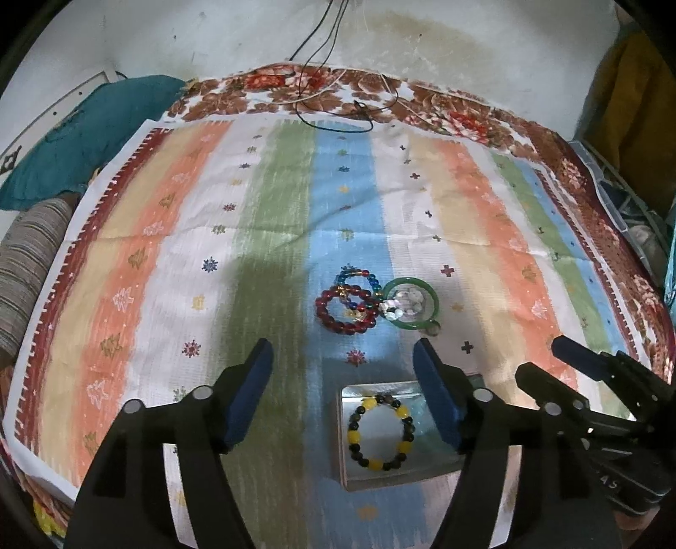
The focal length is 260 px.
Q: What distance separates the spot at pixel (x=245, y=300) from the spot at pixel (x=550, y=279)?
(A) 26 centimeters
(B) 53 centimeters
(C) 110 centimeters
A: (B)
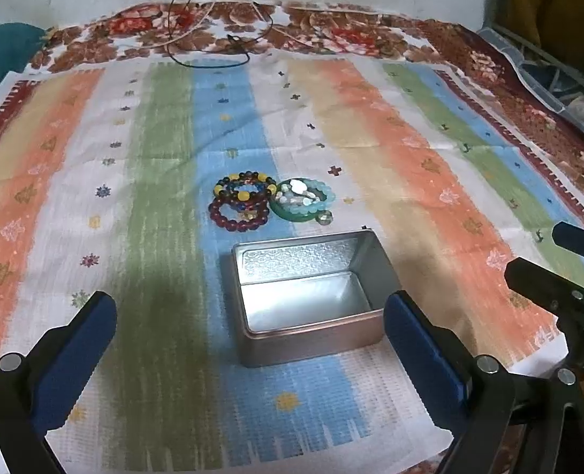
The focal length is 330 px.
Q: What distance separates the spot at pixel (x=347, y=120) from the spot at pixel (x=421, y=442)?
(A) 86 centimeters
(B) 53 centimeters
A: (B)
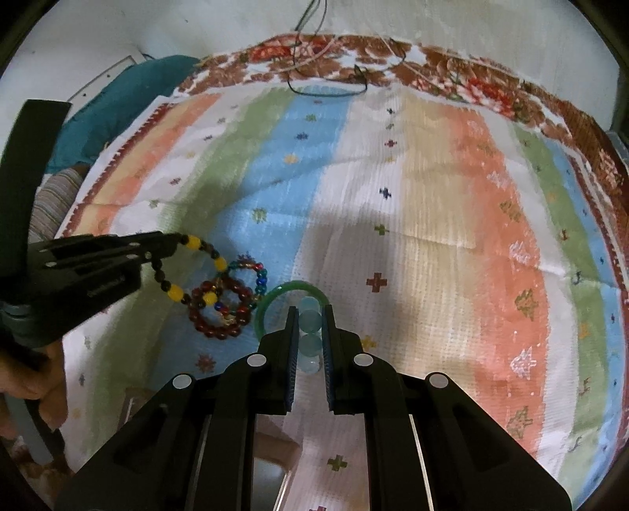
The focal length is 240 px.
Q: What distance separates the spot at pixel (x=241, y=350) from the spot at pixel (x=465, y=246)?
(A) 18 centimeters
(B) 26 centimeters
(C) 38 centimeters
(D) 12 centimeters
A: (B)
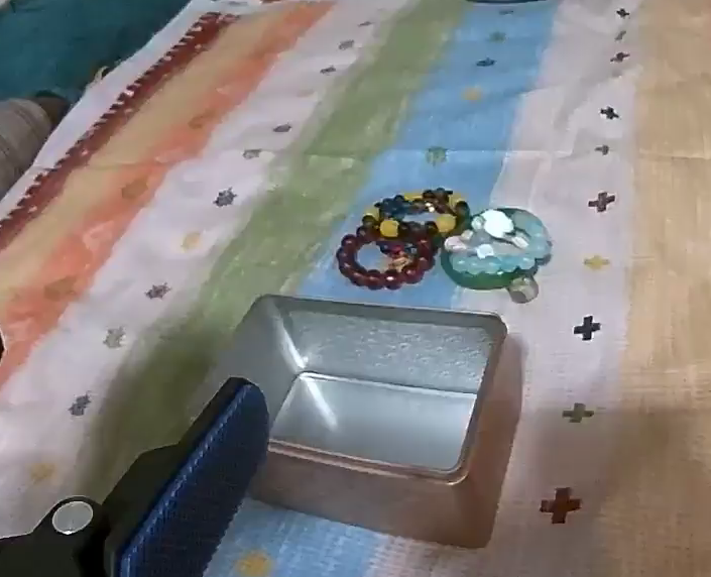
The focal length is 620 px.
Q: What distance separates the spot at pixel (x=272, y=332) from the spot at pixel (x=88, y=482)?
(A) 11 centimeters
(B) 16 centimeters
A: (B)
